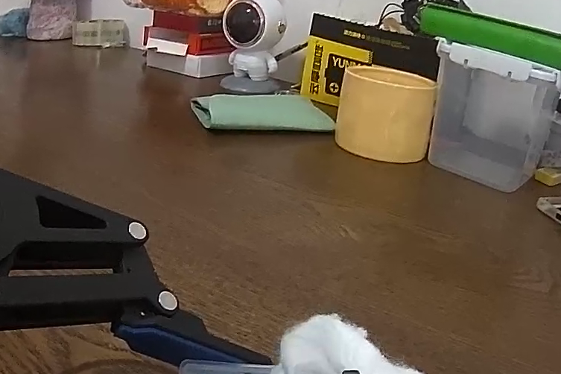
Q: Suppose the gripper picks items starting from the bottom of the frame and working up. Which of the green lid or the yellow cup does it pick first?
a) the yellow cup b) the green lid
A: a
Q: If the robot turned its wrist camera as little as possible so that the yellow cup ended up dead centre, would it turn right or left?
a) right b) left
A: a
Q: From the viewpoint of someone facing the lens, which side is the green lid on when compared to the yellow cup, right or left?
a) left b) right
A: a
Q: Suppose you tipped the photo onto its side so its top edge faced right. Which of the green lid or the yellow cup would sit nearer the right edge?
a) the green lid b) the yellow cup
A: a
